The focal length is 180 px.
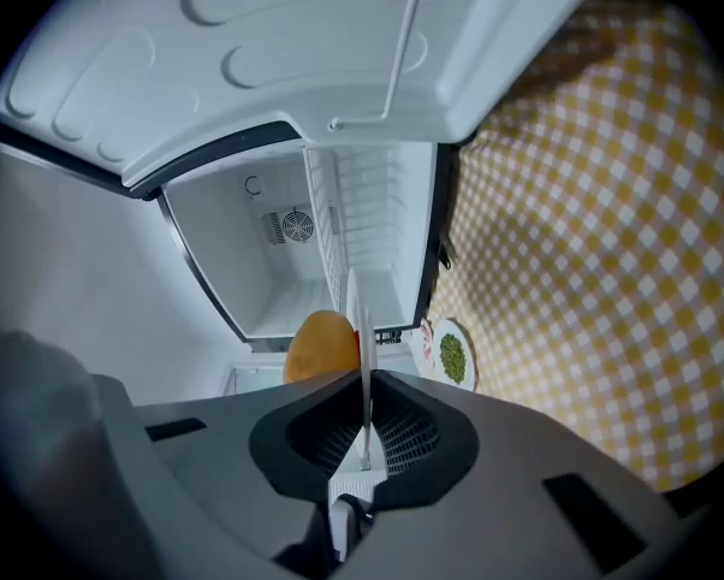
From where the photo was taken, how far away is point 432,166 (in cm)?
21.0

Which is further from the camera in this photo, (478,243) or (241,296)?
(241,296)

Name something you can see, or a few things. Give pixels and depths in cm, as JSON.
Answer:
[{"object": "orange food", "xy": [321, 345], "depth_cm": 12.4}]

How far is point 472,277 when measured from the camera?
9.65 inches

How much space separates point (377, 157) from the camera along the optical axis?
0.36 meters

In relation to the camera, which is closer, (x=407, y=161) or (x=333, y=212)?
(x=407, y=161)

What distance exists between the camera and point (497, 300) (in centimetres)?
19.5

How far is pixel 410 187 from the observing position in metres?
0.29

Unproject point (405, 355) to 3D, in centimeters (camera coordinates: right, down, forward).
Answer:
(44.0, 66.6, 175.7)

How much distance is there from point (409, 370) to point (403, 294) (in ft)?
4.89

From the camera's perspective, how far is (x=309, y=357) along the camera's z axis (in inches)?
4.74

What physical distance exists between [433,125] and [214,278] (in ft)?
1.41

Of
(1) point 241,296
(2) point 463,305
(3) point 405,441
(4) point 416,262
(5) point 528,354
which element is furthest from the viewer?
(1) point 241,296

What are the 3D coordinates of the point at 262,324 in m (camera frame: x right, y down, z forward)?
(-0.259, 0.091, 0.442)

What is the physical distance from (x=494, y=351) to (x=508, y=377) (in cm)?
3.7

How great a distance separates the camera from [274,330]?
0.43 meters

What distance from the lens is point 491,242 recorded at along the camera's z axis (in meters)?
0.19

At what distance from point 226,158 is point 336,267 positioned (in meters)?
0.33
